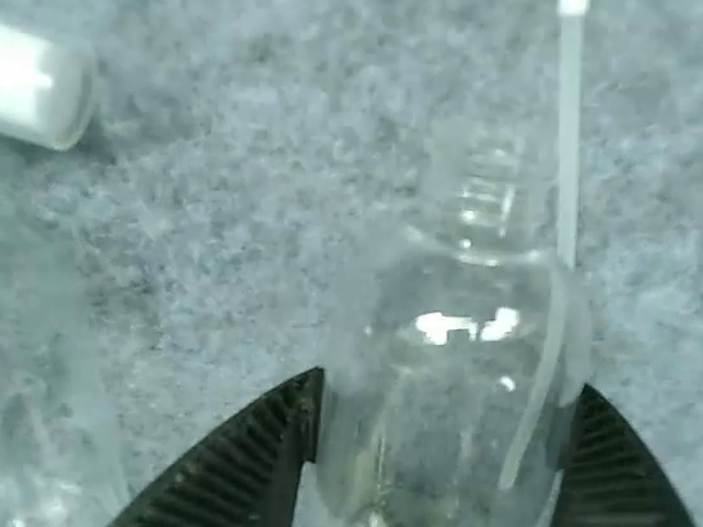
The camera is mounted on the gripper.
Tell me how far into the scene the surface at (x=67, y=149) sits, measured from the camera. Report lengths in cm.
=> 10.7 cm
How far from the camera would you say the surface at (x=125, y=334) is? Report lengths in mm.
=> 120 mm
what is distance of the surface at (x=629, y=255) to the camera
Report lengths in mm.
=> 107 mm
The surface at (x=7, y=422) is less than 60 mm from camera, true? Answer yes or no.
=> no
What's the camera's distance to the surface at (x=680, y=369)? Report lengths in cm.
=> 11.4 cm
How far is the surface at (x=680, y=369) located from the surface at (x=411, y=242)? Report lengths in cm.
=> 6.1 cm
